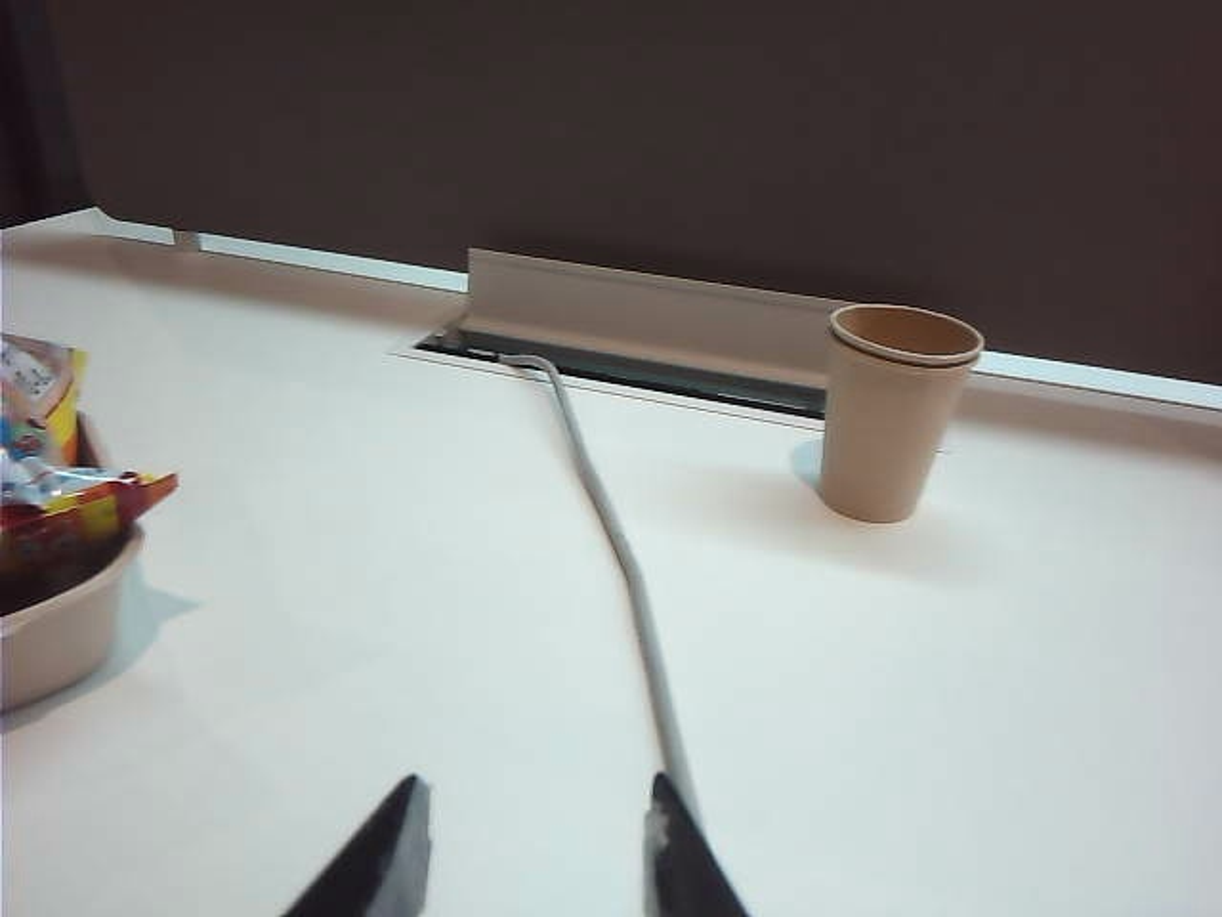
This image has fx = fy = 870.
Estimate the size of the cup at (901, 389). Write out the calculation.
True size ≈ 11.3 cm
Endpoints: (894, 520), (907, 308)
Size in pixels = √((907 - 894)² + (520 - 308)²) = 212 px
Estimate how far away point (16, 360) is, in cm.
34.2
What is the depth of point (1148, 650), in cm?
37.8
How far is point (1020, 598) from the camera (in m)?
0.41
